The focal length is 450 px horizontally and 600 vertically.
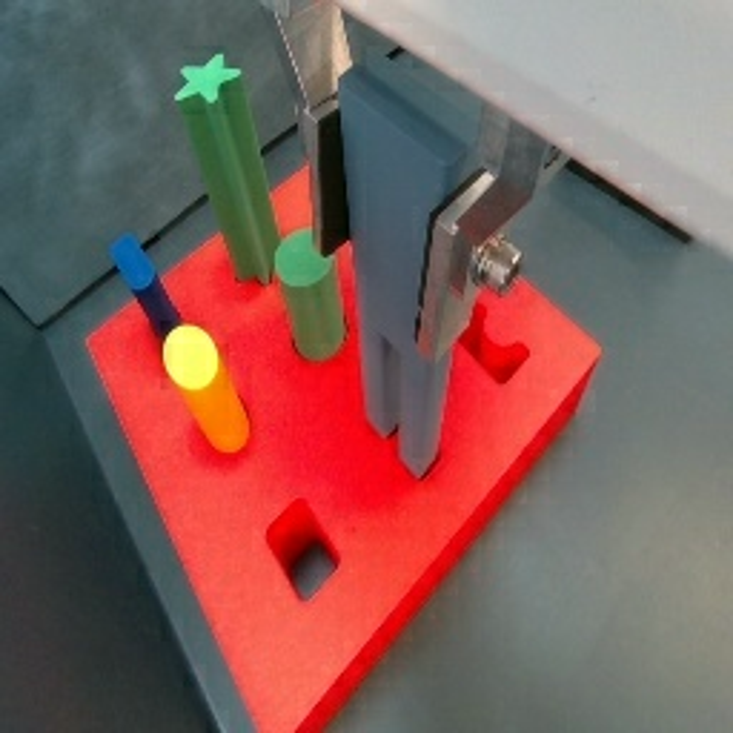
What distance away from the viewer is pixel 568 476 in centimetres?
27.5

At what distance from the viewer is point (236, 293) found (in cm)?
30.1

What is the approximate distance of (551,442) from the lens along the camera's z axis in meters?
0.281

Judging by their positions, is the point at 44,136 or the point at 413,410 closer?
the point at 413,410

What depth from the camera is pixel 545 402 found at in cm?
24.3

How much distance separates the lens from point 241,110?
23.5cm

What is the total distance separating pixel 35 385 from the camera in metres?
0.310

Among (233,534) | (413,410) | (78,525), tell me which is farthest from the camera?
(78,525)

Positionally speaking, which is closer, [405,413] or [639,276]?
[405,413]

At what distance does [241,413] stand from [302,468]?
0.130 feet

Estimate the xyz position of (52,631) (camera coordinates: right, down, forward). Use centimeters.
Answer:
(-13.2, 8.5, 19.2)

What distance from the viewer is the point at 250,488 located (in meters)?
0.238

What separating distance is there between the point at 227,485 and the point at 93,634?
3.10 inches

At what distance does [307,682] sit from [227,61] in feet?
1.331

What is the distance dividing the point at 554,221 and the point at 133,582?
36.3 cm

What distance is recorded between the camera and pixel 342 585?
21.2 cm

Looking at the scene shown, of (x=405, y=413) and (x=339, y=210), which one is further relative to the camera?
(x=405, y=413)

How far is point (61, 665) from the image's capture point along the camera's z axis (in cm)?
18.5

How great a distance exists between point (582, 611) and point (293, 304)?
200 millimetres

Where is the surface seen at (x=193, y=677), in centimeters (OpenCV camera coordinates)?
(-9.2, 12.9, 24.7)

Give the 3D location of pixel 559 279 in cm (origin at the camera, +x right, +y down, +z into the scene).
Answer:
(15.5, -5.2, 34.2)

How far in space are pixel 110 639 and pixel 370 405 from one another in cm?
15.3

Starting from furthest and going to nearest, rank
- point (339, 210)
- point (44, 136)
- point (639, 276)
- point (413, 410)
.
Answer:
point (44, 136) > point (639, 276) > point (413, 410) > point (339, 210)
